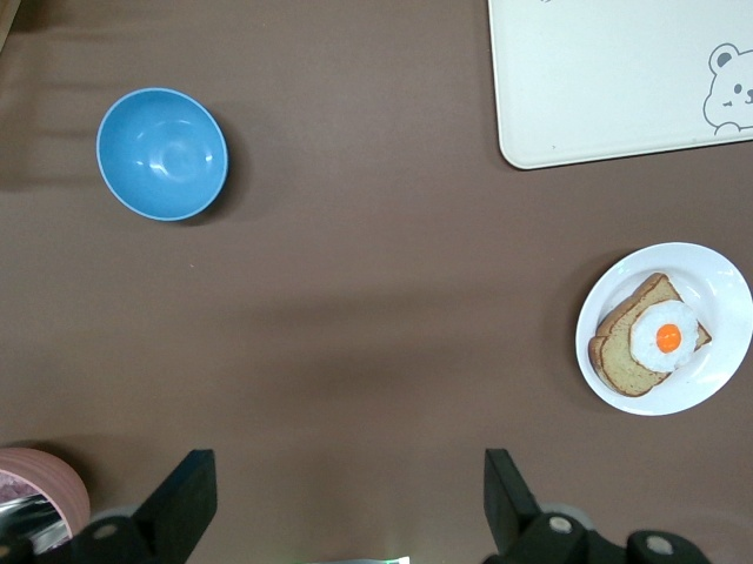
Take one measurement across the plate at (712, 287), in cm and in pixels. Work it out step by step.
Actual size: about 22.3 cm
Edges: (598, 395), (730, 263)
Size in pixels = sqrt((730 - 598)^2 + (395 - 263)^2) = 187 px
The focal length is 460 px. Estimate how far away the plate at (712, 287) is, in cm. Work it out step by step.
Distance from the camera = focal length * actual size / size in pixels = 460 * 22.3 / 187 = 54.9 cm
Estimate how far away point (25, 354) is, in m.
0.565
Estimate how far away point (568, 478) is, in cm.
62.4
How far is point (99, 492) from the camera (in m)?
0.606
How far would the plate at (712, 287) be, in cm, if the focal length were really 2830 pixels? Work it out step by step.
Distance from the camera = focal length * actual size / size in pixels = 2830 * 22.3 / 187 = 337.5 cm
